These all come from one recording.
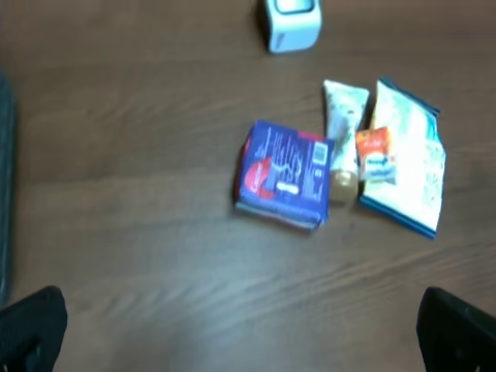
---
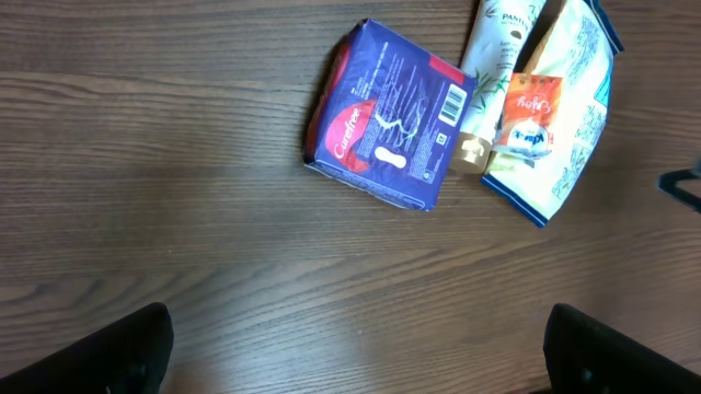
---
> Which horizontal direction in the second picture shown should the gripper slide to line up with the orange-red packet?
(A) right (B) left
A
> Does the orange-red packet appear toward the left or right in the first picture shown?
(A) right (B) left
A
